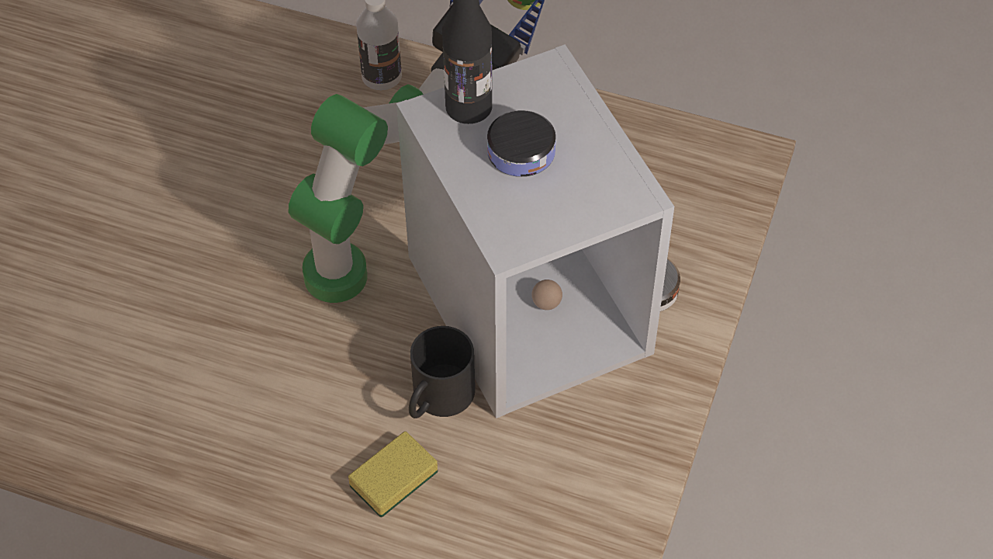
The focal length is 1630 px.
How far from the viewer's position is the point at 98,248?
236.2 centimetres

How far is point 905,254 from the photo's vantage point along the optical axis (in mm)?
3320

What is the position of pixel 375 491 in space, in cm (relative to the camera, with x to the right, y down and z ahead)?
(-15.7, 27.4, 209.8)

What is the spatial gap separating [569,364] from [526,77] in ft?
1.318

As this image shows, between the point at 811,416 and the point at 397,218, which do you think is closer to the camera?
the point at 397,218

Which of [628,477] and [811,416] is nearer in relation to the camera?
[628,477]

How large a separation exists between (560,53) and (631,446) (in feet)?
1.734

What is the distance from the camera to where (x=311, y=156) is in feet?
8.073

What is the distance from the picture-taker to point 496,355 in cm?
206.7

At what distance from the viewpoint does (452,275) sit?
6.991ft

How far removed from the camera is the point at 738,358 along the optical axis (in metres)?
3.176

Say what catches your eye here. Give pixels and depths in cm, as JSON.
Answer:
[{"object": "mug", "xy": [441, 362], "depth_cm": 223.4}, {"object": "sponge", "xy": [392, 473], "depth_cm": 211.3}]

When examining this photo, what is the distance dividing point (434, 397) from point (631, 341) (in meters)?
0.293

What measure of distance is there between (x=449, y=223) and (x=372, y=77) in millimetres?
547

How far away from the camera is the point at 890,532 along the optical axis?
2.958 m

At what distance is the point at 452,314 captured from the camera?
221.5 cm

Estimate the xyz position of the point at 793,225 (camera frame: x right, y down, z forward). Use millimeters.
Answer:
(614, -112, 3363)
